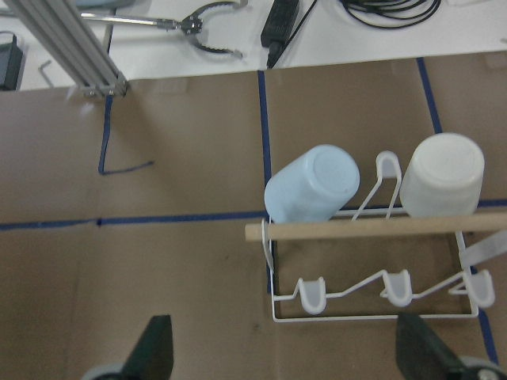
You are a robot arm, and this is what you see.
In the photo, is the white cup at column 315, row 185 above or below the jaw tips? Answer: above
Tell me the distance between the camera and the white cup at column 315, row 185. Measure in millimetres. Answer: 328 millimetres
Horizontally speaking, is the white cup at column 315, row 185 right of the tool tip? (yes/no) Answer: yes
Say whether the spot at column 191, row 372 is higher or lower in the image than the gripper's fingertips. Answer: lower
